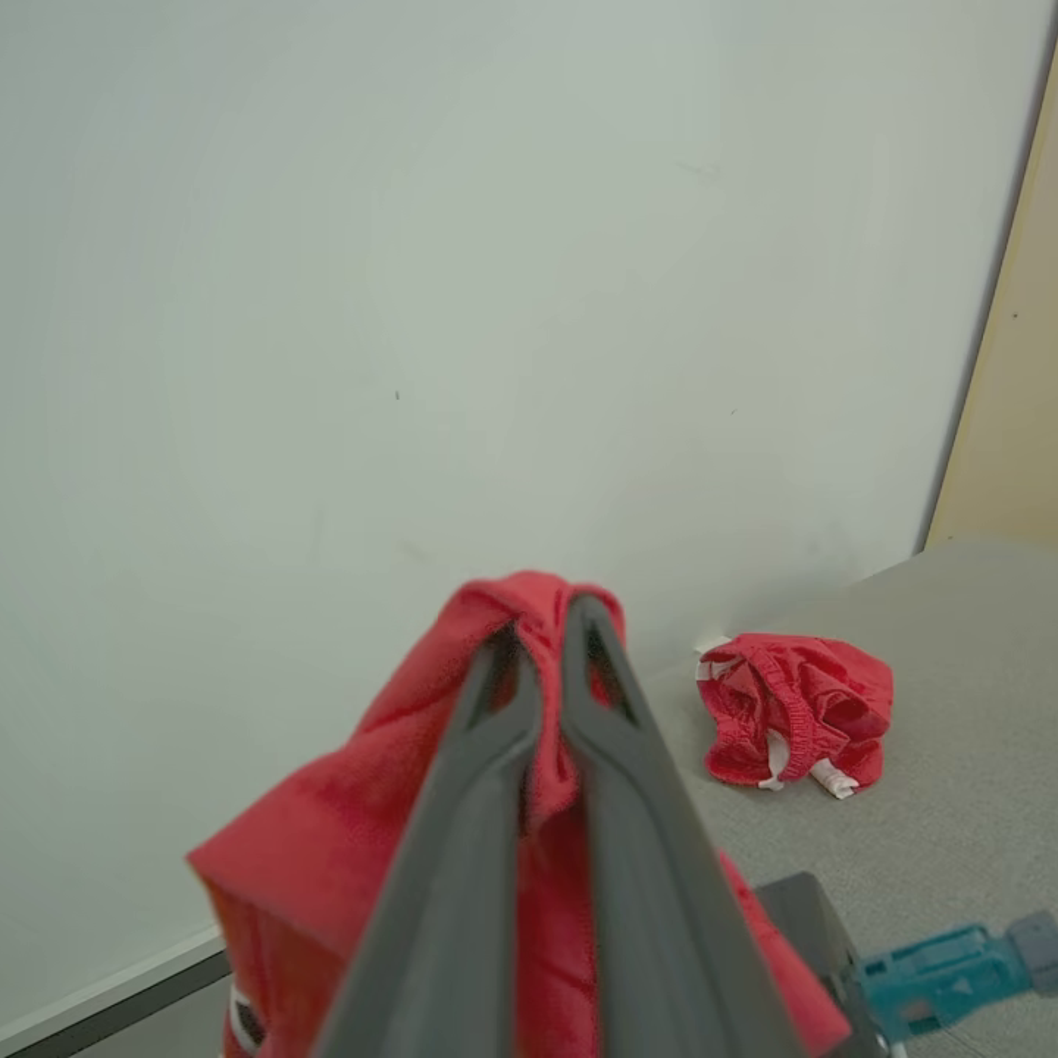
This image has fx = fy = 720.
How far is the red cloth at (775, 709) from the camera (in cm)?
55.8
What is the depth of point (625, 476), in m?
0.93
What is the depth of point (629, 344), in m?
0.85
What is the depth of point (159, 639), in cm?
60.0
